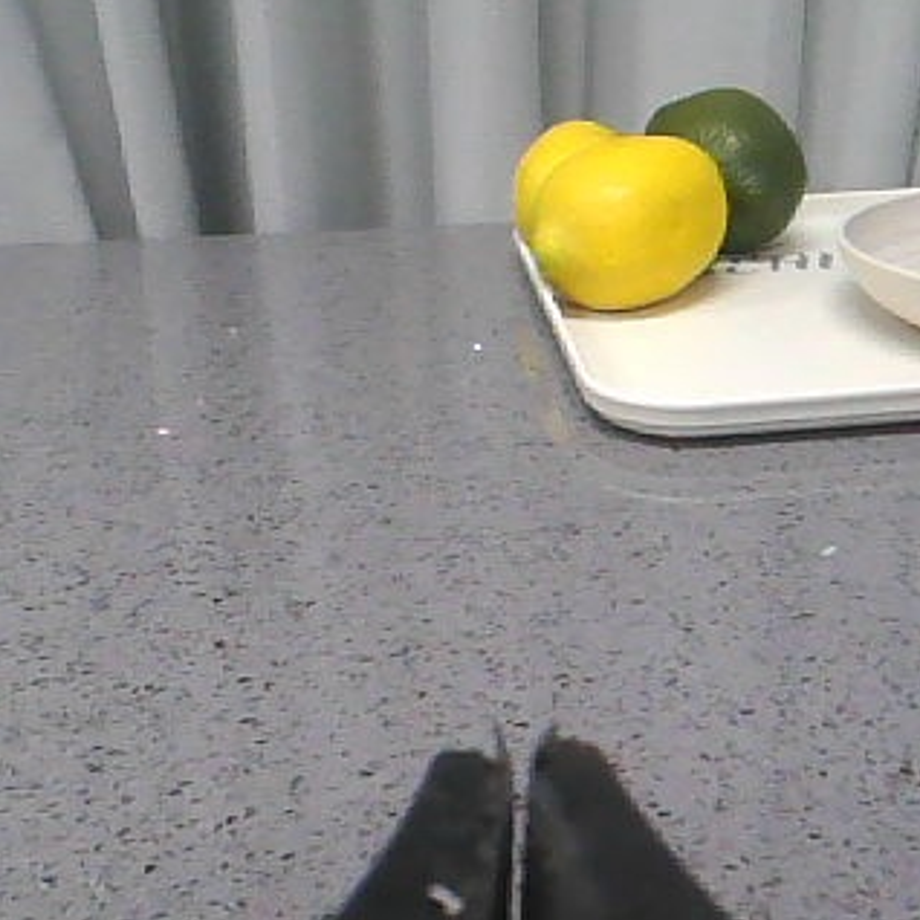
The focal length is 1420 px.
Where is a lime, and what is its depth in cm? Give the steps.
Pixel: (759, 160)
Edges: (694, 92), (781, 229)
Size in pixels = √((781 − 694)² + (229 − 92)²) = 162 px
Real size ≈ 6.8 cm
Depth = focal length × real size / size in pixels = 1420 × 6.8 / 162 = 59.6 cm
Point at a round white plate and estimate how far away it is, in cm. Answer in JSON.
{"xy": [906, 218], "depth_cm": 56.7}
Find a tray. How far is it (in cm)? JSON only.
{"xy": [773, 342], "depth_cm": 49.5}
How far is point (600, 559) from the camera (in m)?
0.347
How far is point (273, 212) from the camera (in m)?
0.712
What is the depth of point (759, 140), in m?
0.574
